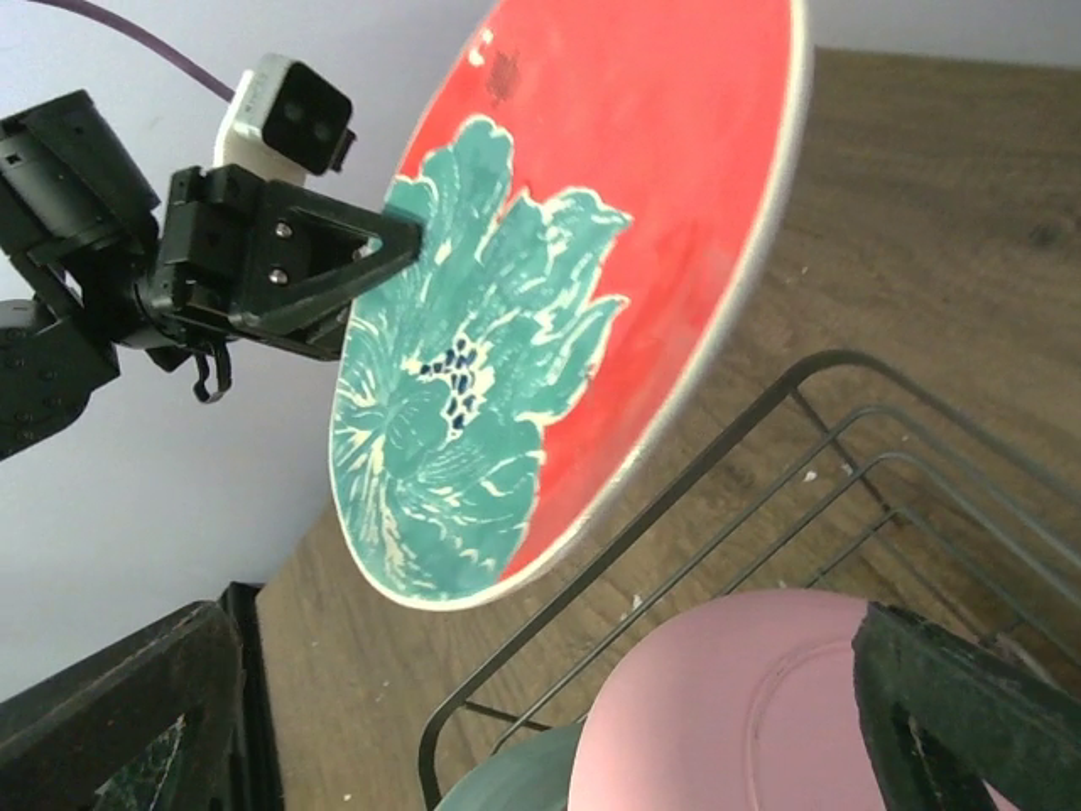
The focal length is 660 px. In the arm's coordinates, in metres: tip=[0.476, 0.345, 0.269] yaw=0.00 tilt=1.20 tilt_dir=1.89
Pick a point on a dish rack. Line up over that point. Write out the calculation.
Dish rack: pixel (896, 502)
Where the gripper would land: (829, 756)
Gap right in the picture ≈ 0.019 m
Gap up in the picture ≈ 0.122 m
Picture right, in the arm's axes = (cos(yaw), sin(yaw)) = (cos(0.00), sin(0.00)) = (1.000, 0.000)
Picture up, in the arm's axes = (-sin(yaw), cos(yaw)) = (0.000, 1.000)
Move = gap right × picture right + gap up × picture up = 0.019 × (1.000, 0.000) + 0.122 × (0.000, 1.000) = (0.019, 0.122) m
Goal = tip + move = (0.476, 0.345) + (0.019, 0.122) = (0.495, 0.467) m
Distance to move = √(0.019² + 0.122²) = 0.123 m
Lined up to begin with (within 0.02 m)? 0.123 ≥ 0.02, so no
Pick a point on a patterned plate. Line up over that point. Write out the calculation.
Patterned plate: pixel (598, 164)
Where the gripper would land: (829, 756)
Gap right in the picture ≈ 0.005 m, after correcting for the viewing angle (in raw pixels, the point is left of the landing spot)
Gap up in the picture ≈ 0.137 m
Picture right, in the arm's axes = (cos(yaw), sin(yaw)) = (cos(0.00), sin(0.00)) = (1.000, 0.000)
Picture up, in the arm's axes = (-sin(yaw), cos(yaw)) = (0.000, 1.000)
Move = gap right × picture right + gap up × picture up = 0.005 × (1.000, 0.000) + 0.137 × (0.000, 1.000) = (0.005, 0.137) m
Goal = tip + move = (0.476, 0.345) + (0.005, 0.137) = (0.481, 0.482) m
Distance to move = √(0.005² + 0.137²) = 0.137 m
Lined up to begin with (within 0.02 m)? 0.137 ≥ 0.02, so no
